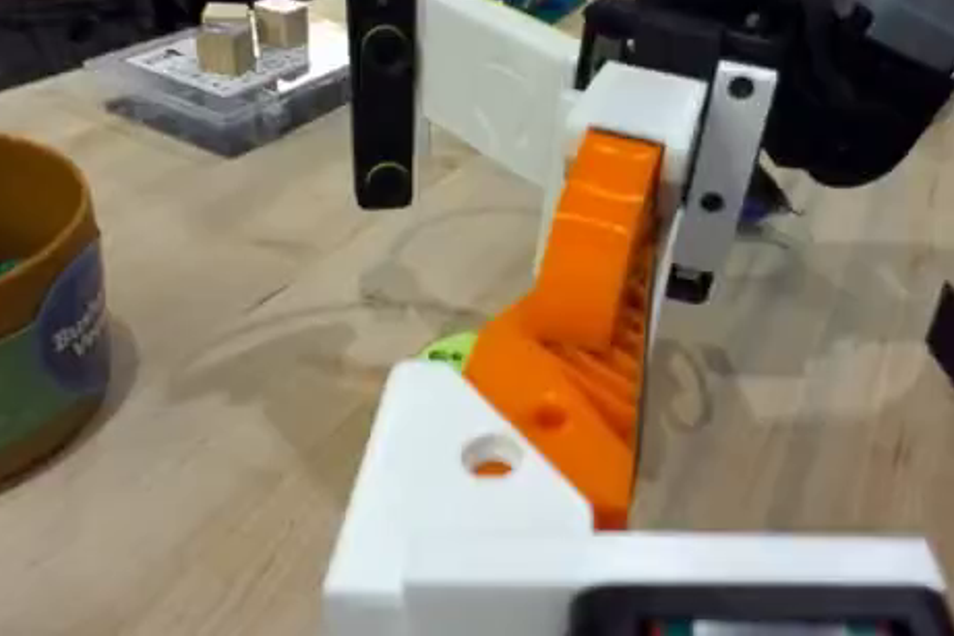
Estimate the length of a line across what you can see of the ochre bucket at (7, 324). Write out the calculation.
Physical size ~ 13.7 cm
Edges: (21, 139), (21, 473)
Size in pixels = 473 - 139 = 334 px
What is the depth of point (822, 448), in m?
0.38
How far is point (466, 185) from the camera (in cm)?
52.5
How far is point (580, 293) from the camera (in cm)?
16.2
